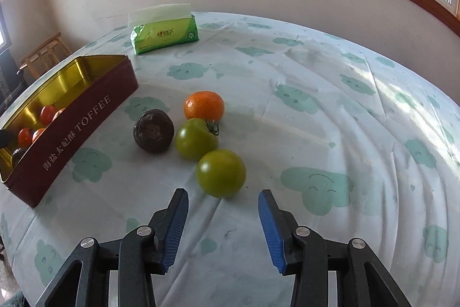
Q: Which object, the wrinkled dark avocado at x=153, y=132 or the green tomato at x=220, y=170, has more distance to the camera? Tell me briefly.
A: That would be the wrinkled dark avocado.
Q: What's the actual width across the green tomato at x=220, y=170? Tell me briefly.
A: I'd estimate 1.4 inches.
